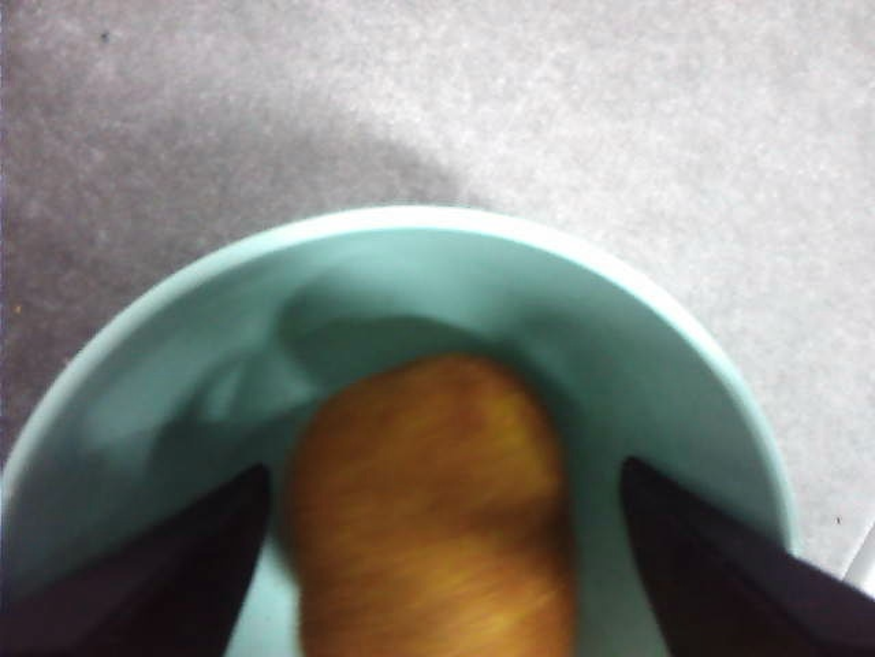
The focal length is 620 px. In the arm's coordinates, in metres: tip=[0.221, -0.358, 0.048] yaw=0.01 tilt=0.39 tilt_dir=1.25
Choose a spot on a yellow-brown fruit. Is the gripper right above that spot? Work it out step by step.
Yellow-brown fruit: at (435, 508)
Going straight down, the gripper lands at: (452, 478)
Gap right in the image: about -0.005 m
Gap up in the image: about 0.000 m
Image right, in the arm's axes = (cos(yaw), sin(yaw)) = (cos(0.01), sin(0.01)) = (1.000, 0.010)
Image up, in the arm's axes = (-sin(yaw), cos(yaw)) = (-0.010, 1.000)
Move = gap right * image right + gap up * image up = -0.005 * (1.000, 0.010) + 0.000 * (-0.010, 1.000) = (-0.005, 0.000) m
New position = tip + move = (0.221, -0.358) + (-0.005, 0.000) = (0.216, -0.358) m
Distance to move = sqrt((-0.005)^2 + 0.000^2) = 0.005 m
Lined up (within 0.02 m)? 0.005 < 0.02, so yes
